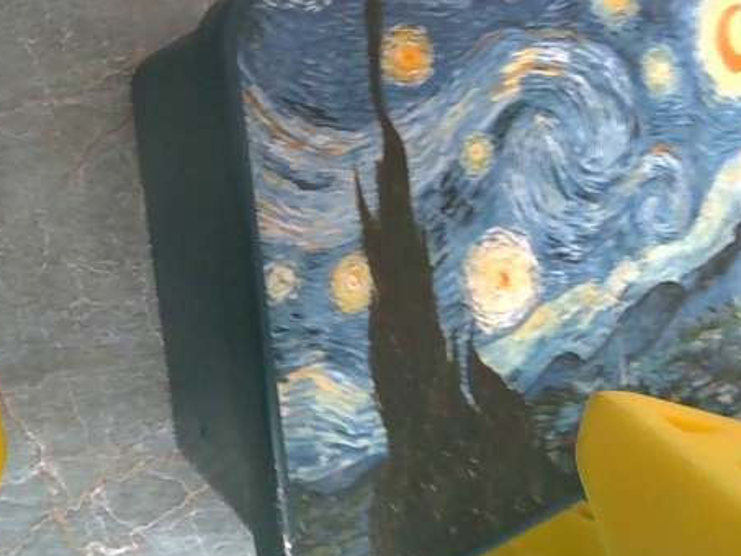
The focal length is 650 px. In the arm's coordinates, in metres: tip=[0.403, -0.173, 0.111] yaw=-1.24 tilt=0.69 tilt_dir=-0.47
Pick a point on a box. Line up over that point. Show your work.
Box: pixel (502, 249)
Where the gripper would land: (114, 311)
Gap right in the picture ~ 0.068 m
Gap up in the picture ~ 0.019 m
Picture right, in the arm's axes = (cos(yaw), sin(yaw)) = (cos(-1.24), sin(-1.24)) = (0.325, -0.946)
Picture up, in the arm's axes = (-sin(yaw), cos(yaw)) = (0.946, 0.325)
Move = gap right * picture right + gap up * picture up = 0.068 * (0.325, -0.946) + 0.019 * (0.946, 0.325) = (0.040, -0.058) m
Target = tip + move = (0.403, -0.173) + (0.040, -0.058) = (0.443, -0.231) m
Length of the move = sqrt(0.040**2 + (-0.058)**2) = 0.070 m
Lined up already (within 0.02 m)? 0.070 >= 0.02, so no
